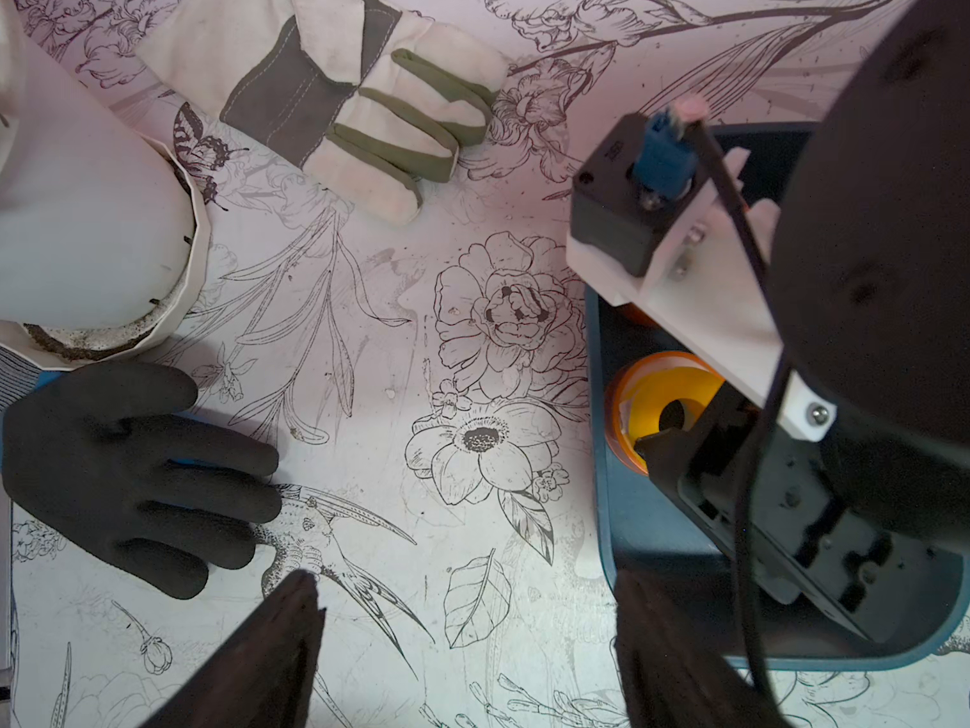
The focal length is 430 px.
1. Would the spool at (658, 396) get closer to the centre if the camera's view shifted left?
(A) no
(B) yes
(A)
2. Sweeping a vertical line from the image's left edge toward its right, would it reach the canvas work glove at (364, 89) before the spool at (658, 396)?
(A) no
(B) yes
(B)
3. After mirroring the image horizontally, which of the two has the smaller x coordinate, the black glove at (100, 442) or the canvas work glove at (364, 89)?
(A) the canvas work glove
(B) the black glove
(A)
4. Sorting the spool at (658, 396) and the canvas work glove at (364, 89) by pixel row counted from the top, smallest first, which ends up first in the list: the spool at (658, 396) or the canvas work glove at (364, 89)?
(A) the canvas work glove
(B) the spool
(A)
